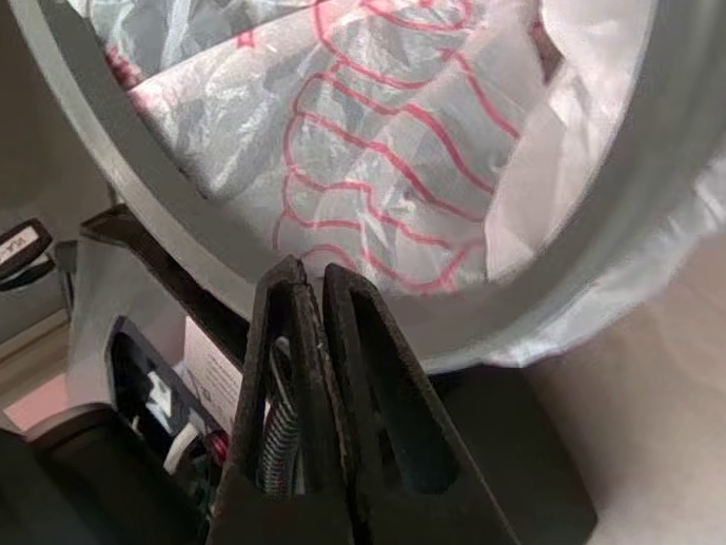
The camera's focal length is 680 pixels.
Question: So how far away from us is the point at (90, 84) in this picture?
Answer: roughly 0.283 m

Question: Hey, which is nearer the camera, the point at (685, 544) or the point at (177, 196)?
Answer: the point at (177, 196)

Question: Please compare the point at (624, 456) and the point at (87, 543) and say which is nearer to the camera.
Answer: the point at (87, 543)

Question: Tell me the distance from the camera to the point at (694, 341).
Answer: roughly 0.473 m

